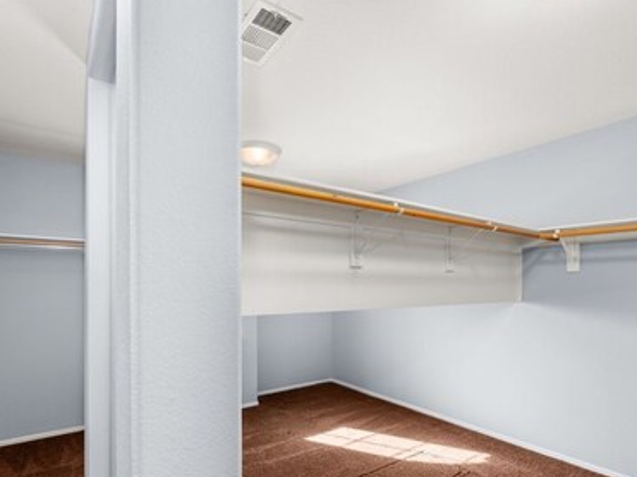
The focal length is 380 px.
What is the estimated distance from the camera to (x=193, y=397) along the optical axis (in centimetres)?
66

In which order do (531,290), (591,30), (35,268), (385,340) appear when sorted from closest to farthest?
(591,30) < (531,290) < (35,268) < (385,340)

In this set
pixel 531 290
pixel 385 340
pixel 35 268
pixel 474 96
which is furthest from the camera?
pixel 385 340

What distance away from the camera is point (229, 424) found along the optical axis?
2.23 ft

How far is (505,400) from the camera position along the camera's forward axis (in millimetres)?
3058

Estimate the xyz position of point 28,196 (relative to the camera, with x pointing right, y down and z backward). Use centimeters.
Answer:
(-255, -33, -372)

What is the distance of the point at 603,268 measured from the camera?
2.60m

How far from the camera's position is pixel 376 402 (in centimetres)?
422

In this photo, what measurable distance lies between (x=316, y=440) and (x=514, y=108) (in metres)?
3.01

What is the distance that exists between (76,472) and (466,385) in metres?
3.27

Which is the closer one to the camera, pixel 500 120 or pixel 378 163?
pixel 500 120

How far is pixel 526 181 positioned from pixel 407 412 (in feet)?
8.35

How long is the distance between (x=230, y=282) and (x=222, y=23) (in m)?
0.47

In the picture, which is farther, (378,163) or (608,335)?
(378,163)

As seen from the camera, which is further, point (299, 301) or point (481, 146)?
point (481, 146)

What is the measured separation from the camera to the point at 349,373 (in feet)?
16.2

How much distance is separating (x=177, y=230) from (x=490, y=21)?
70.5 inches

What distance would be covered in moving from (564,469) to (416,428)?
49.6 inches

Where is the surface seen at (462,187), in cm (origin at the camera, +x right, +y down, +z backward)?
(143, -47, -377)

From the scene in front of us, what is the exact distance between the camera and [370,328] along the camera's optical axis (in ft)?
15.4

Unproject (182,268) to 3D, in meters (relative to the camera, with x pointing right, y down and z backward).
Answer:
(-0.23, 0.06, -0.67)

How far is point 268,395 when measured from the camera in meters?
4.64

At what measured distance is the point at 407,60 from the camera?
2.15 meters
